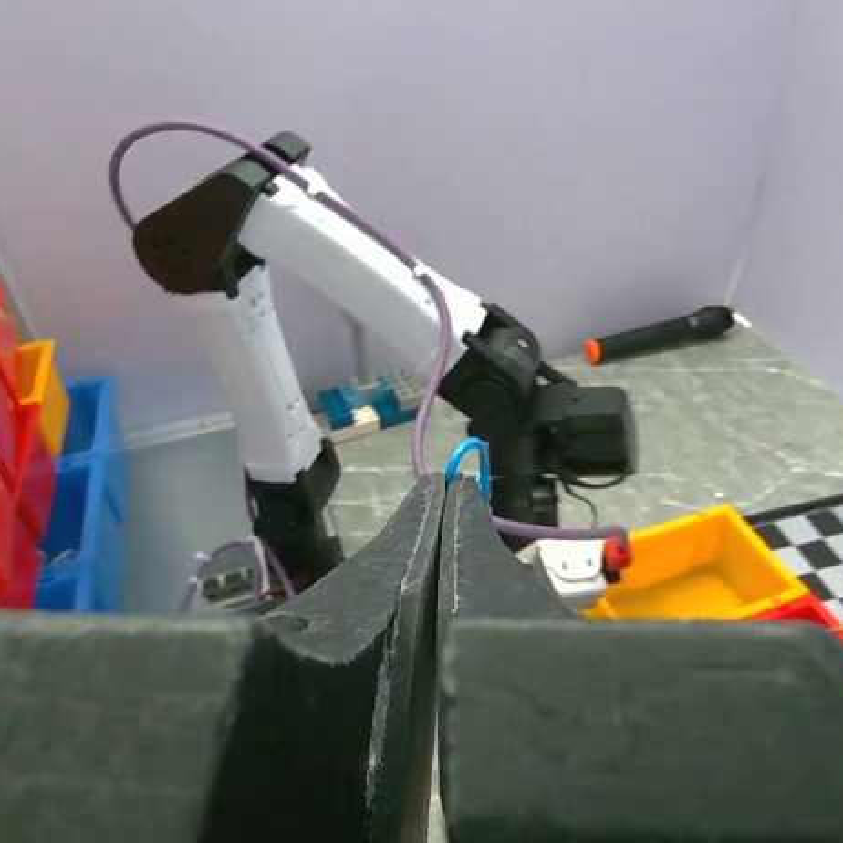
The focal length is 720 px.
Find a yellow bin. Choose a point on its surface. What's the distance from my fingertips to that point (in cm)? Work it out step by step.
Where the fingertips would meet: pixel (447, 490), depth ≈ 14.9 cm
Yellow bin: pixel (41, 385), depth ≈ 70.5 cm
Ahead = object depth − fingertip depth = 70.5 − 14.9 = 55.6 cm
Right of the fingertips ≈ -42.3 cm
Down from the fingertips ≈ -3.3 cm
Straight-line distance = √(ahead² + right² + down²) = √(55.6² + (-42.3)² + (-3.3)²) = 69.9 cm
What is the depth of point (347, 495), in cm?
85.3
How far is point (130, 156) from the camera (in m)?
0.760
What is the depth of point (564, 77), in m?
0.881
